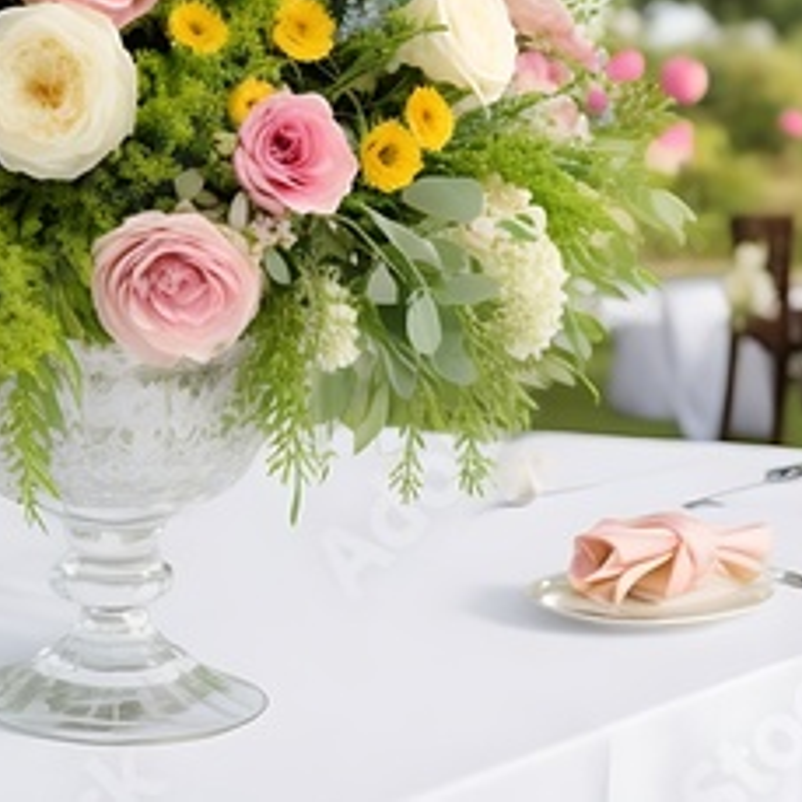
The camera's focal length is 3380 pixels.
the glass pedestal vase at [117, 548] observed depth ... 91.4 in
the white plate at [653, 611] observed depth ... 99.6 in
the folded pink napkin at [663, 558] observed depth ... 101.0 in
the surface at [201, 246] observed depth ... 83.5 in
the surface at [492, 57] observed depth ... 87.5 in
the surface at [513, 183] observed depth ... 89.9 in
